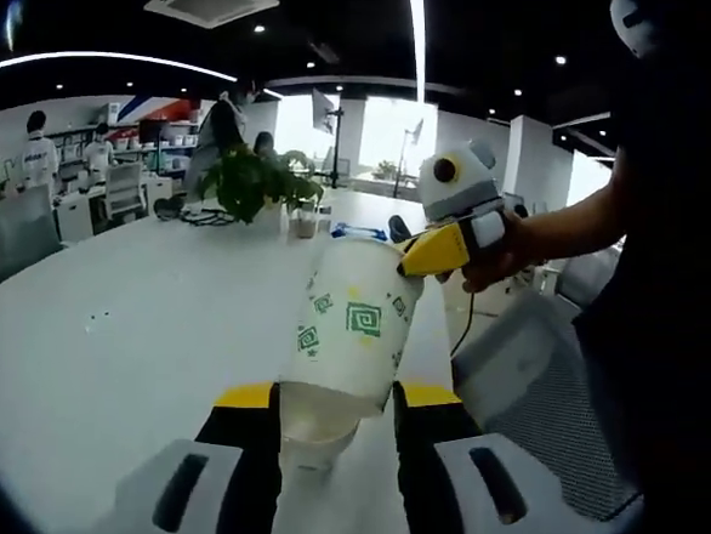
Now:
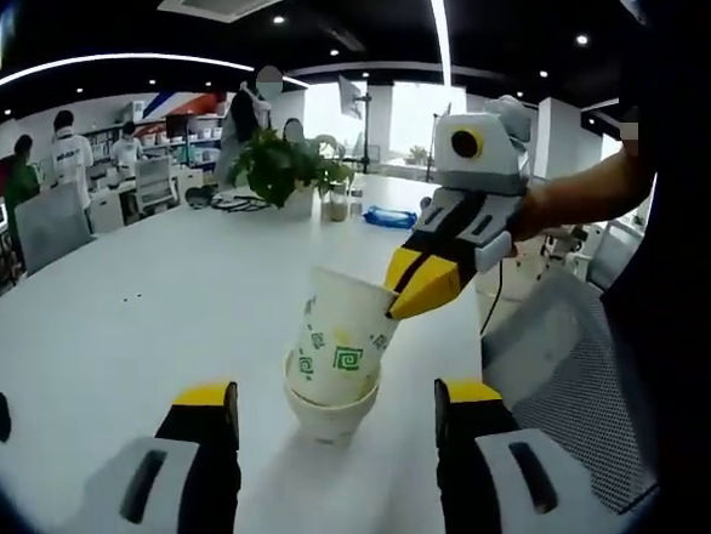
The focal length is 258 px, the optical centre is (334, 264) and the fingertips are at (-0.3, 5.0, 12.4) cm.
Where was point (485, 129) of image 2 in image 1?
[462, 156]
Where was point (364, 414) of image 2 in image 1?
[346, 446]
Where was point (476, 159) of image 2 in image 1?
[453, 183]
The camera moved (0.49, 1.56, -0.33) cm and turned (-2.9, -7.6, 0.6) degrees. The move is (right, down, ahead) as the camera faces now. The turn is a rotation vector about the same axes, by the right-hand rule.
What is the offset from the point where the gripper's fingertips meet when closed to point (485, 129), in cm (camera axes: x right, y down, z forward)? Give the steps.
Same point in image 1: (462, 156)
Lens distortion: too large to triangulate
Depth by eye ≈ 14.5 cm
Right of the camera ≈ 11.0 cm
Down from the camera ≈ -9.8 cm
Offset = (right, down, depth) - fingertips = (11.0, -9.8, 14.5) - (-0.3, 5.0, 12.4) = (11.3, -14.8, 2.1) cm
Would closing now pinch that exact spot? no
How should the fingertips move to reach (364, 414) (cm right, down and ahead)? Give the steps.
Same point in image 1: (346, 446)
Lens distortion: too large to triangulate
Depth by eye ≈ 17.4 cm
Right of the camera ≈ 2.3 cm
Down from the camera ≈ 11.6 cm
Offset = (right, down, depth) - fingertips = (2.3, 11.6, 17.4) - (-0.3, 5.0, 12.4) = (2.6, 6.6, 5.0) cm
Would closing now pinch that exact spot? no
